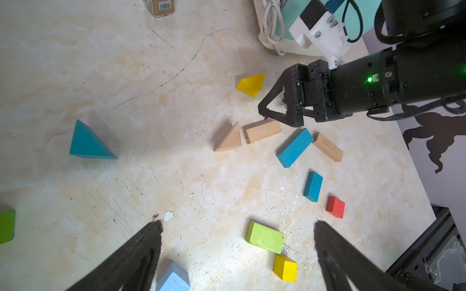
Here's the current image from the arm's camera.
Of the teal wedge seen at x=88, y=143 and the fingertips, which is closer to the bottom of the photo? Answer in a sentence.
The fingertips are closer to the bottom edge than the teal wedge seen at x=88, y=143.
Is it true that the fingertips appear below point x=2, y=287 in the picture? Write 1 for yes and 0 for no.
0.
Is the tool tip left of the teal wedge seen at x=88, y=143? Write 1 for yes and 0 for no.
0
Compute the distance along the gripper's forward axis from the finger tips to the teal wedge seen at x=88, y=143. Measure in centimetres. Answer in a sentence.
Only counting the approach direction, the teal wedge seen at x=88, y=143 is forward of the fingertip plane by 10.7 cm.
